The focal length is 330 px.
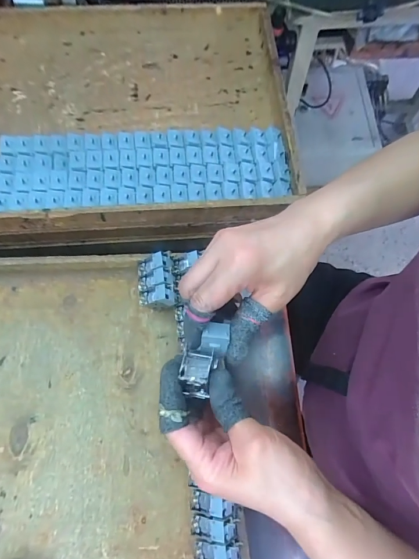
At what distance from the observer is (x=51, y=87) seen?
21.64 inches

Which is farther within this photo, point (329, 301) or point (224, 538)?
point (329, 301)

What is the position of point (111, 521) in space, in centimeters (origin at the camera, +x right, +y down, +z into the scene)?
(-12.1, 29.8, 36.8)

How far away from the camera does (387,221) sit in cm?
34.1

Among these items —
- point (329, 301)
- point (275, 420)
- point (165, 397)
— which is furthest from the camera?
point (329, 301)

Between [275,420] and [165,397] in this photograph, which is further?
[275,420]

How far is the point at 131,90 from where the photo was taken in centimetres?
55.5

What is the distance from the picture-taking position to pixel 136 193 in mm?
454

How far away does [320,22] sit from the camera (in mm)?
736

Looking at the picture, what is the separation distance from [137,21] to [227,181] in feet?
1.145

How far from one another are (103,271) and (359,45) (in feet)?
2.855

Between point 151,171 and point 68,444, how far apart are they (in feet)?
1.242

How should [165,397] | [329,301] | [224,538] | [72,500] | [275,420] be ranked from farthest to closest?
1. [329,301]
2. [275,420]
3. [72,500]
4. [224,538]
5. [165,397]

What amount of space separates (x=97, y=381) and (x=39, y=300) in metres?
0.143

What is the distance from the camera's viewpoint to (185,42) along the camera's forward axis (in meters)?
0.605

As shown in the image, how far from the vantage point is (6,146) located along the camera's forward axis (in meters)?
0.472

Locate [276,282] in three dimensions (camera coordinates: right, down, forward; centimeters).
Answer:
(5.2, 0.4, 25.5)

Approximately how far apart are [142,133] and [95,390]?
1.201 ft

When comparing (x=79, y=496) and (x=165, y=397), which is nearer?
(x=165, y=397)

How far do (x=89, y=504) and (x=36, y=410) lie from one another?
135mm

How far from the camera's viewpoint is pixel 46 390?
0.416 m

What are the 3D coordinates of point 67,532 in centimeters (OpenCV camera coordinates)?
(-17.0, 30.3, 35.7)

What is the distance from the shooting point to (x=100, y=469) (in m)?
0.388
